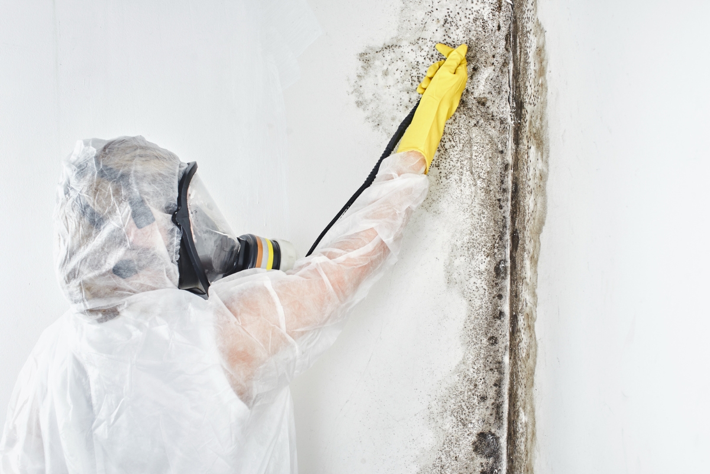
depth of the black rubber hose at pixel 370,176
[A] 0.81 m [B] 1.46 m
Answer: [A] 0.81 m
I want to know how far the yellow rubber glove at pixel 436,102 is from the black rubber hose at pixel 370,176.
[A] 0.03 m [B] 0.09 m [C] 0.18 m [D] 0.05 m
Answer: [C] 0.18 m
Camera-to-yellow rubber glove at pixel 436,102 range?
[A] 0.52 m [B] 0.81 m [C] 0.34 m [D] 0.22 m
Answer: [B] 0.81 m
